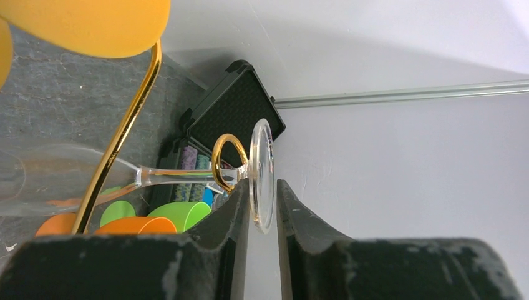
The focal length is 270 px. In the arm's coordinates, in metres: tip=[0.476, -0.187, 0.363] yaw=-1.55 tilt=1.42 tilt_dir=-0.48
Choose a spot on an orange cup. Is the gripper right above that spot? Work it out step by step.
Orange cup: at (133, 225)
Going straight down, the gripper lands: left of the picture
Error right in the picture: about 0.117 m
Error up in the picture: about -0.038 m
Picture right, in the arm's axes = (cos(yaw), sin(yaw)) = (cos(-1.55), sin(-1.55)) = (0.021, -1.000)
Picture up, in the arm's axes = (-sin(yaw), cos(yaw)) = (1.000, 0.021)
Move = error right * picture right + error up * picture up = 0.117 * (0.021, -1.000) + (-0.038) * (1.000, 0.021) = (-0.036, -0.118) m
New position = tip + move = (0.476, -0.187) + (-0.036, -0.118) = (0.440, -0.305) m
Length of the move = sqrt((-0.036)^2 + (-0.118)^2) = 0.123 m
Lined up (within 0.02 m)? 0.123 >= 0.02, so no
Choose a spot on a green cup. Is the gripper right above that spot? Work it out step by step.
Green cup: at (186, 214)
Going straight down, the gripper lands: left of the picture
Error right in the picture: about 0.203 m
Error up in the picture: about -0.030 m
Picture right, in the arm's axes = (cos(yaw), sin(yaw)) = (cos(-1.55), sin(-1.55)) = (0.021, -1.000)
Picture up, in the arm's axes = (-sin(yaw), cos(yaw)) = (1.000, 0.021)
Move = error right * picture right + error up * picture up = 0.203 * (0.021, -1.000) + (-0.030) * (1.000, 0.021) = (-0.026, -0.204) m
New position = tip + move = (0.476, -0.187) + (-0.026, -0.204) = (0.450, -0.391) m
Length of the move = sqrt((-0.026)^2 + (-0.204)^2) = 0.206 m
Lined up (within 0.02 m)? 0.206 >= 0.02, so no
